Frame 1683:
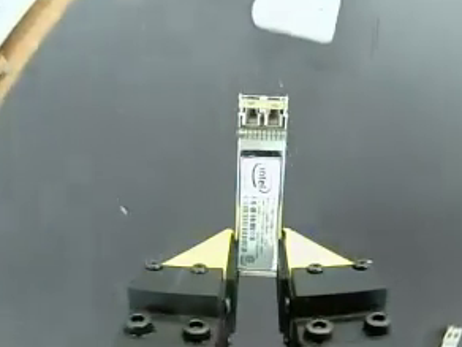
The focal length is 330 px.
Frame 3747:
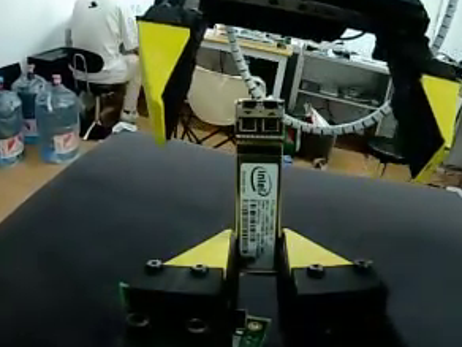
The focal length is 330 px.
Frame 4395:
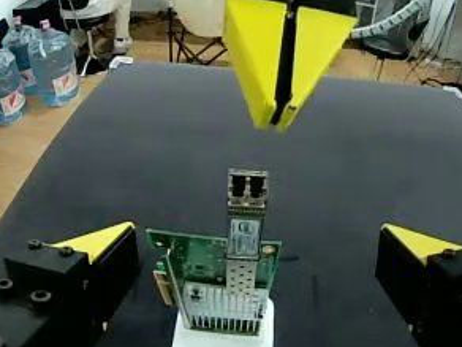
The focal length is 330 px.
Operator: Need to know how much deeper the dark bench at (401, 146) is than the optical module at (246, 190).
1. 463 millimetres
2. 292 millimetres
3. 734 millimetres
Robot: 2.
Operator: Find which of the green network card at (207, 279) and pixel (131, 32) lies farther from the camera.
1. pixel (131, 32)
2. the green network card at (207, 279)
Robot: 1.
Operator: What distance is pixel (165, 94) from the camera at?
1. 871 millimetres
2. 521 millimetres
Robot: 2.
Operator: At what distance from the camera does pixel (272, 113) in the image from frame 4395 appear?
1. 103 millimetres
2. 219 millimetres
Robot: 1.
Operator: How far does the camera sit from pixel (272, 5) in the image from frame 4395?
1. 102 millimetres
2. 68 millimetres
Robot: 1.
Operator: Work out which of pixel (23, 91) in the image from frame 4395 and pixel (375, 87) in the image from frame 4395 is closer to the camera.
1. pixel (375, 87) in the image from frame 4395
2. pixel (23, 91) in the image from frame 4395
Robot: 1.
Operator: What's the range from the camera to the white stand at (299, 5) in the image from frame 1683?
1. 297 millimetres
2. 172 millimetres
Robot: 1.
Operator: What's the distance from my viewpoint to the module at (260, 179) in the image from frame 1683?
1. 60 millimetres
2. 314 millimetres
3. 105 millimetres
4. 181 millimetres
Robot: 3.
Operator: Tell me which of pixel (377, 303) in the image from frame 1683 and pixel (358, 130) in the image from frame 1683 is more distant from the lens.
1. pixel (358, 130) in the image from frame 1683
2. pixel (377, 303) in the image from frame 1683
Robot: 1.
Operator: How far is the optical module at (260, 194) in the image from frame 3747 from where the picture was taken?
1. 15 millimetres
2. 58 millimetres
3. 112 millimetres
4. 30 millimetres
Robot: 3.
